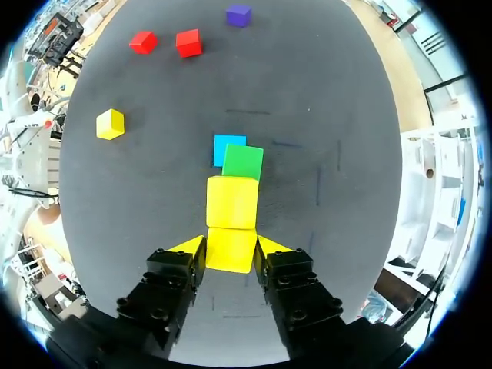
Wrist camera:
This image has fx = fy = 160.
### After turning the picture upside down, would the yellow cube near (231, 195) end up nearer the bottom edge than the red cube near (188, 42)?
no

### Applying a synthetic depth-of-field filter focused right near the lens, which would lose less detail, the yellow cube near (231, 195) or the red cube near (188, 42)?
the yellow cube

